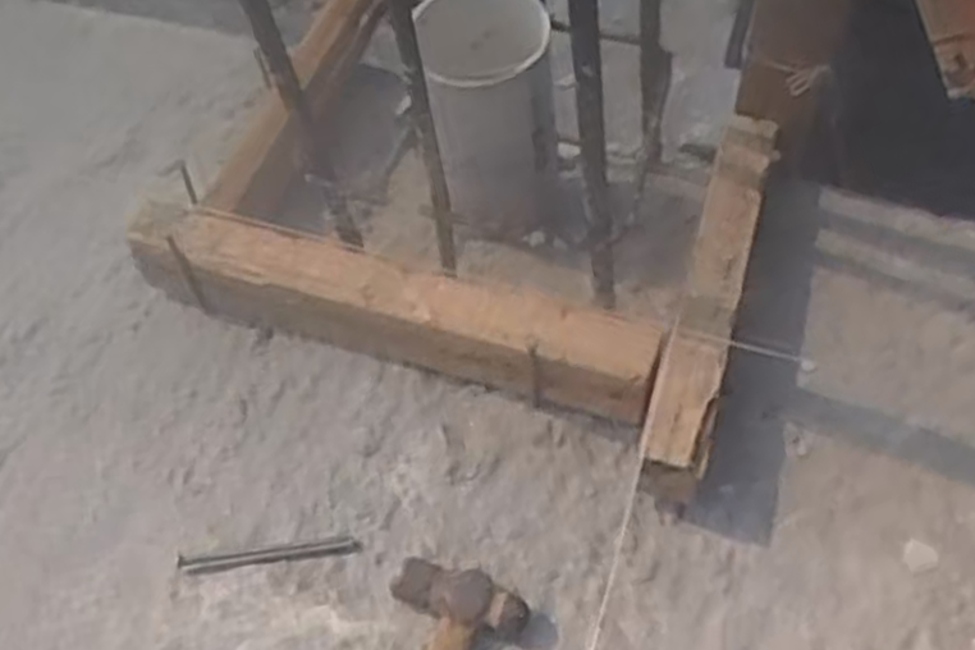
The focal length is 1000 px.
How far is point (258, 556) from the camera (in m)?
0.602
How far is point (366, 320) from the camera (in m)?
0.623
